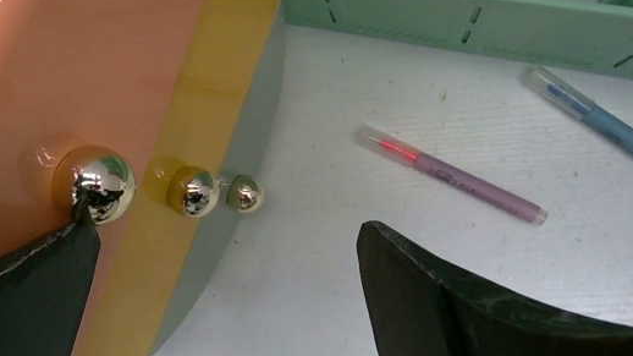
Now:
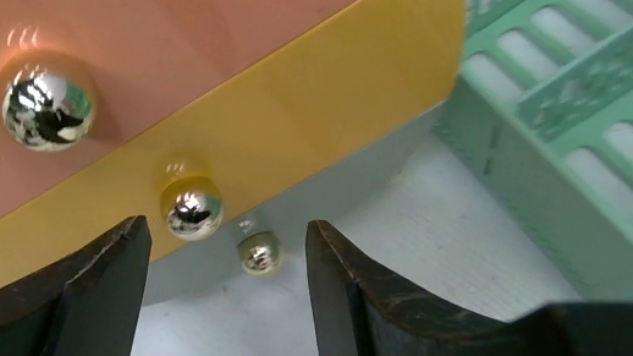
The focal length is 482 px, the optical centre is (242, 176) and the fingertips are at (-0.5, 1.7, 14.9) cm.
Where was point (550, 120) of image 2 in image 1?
out of view
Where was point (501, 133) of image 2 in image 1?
out of view
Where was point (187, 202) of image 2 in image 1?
[188, 189]
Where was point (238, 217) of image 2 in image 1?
[217, 177]
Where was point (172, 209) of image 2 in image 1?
[183, 201]
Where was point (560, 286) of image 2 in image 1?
[437, 55]
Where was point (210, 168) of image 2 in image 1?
[181, 159]
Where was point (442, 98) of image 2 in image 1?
out of view
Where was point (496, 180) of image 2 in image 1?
[344, 19]
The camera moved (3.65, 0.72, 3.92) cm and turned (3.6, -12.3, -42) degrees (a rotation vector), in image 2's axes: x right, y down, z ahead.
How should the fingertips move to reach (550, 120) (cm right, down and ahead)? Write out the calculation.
In image 1: out of view, so can't triangulate
Depth by eye ≈ 23.3 cm
Right of the camera ≈ 15.1 cm
Down from the camera ≈ -2.7 cm
From the fingertips = (right, down, depth) − fingertips = (15.1, -2.7, 23.3) − (-0.5, 1.7, 14.9) = (15.6, -4.4, 8.4) cm
Is that point where the fingertips would close? no
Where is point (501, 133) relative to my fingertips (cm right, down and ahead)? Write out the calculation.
In image 1: out of view, so can't triangulate
Depth by eye ≈ 20.2 cm
Right of the camera = (x − centre x) × depth ÷ focal length = (501 − 242) × 20.2 ÷ 482 = 10.9 cm
Down from the camera = (y − centre y) × depth ÷ focal length = (133 − 176) × 20.2 ÷ 482 = -1.8 cm
From the fingertips = (right, down, depth) − fingertips = (10.9, -1.8, 20.2) − (-0.5, 1.7, 14.9) = (11.4, -3.5, 5.3) cm
Is that point where the fingertips would close? no
